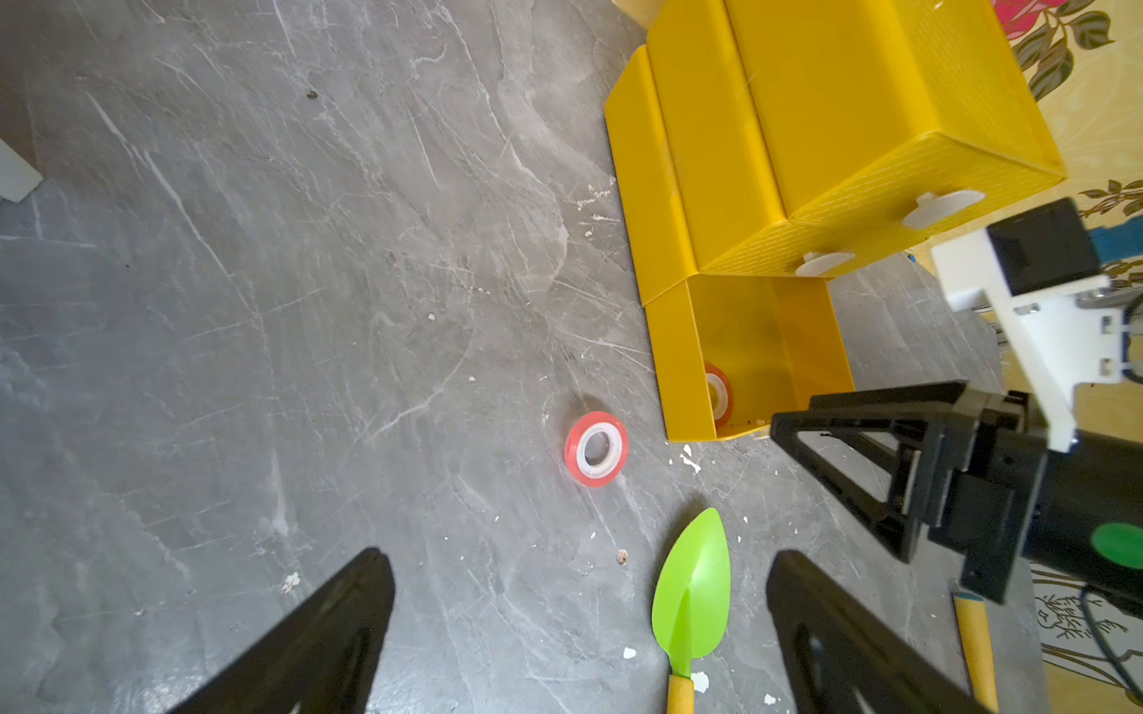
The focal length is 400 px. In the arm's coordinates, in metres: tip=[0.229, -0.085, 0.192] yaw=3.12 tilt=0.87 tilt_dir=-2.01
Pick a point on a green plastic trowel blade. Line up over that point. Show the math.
Green plastic trowel blade: pixel (692, 591)
Where the gripper would land: (448, 515)
Error right in the image: about 0.193 m
Error up in the image: about -0.060 m
Image right, in the arm's axes = (cos(yaw), sin(yaw)) = (cos(3.12), sin(3.12)) = (-1.000, 0.022)
Image up, in the arm's axes = (-sin(yaw), cos(yaw)) = (-0.022, -1.000)
Move = error right * image right + error up * image up = 0.193 * (-1.000, 0.022) + (-0.060) * (-0.022, -1.000) = (-0.192, 0.064) m
Target = tip + move = (0.229, -0.085) + (-0.192, 0.064) = (0.037, -0.021) m
Length of the move = sqrt((-0.192)^2 + 0.064^2) = 0.202 m
Already lined up (within 0.02 m)? 0.202 >= 0.02, so no
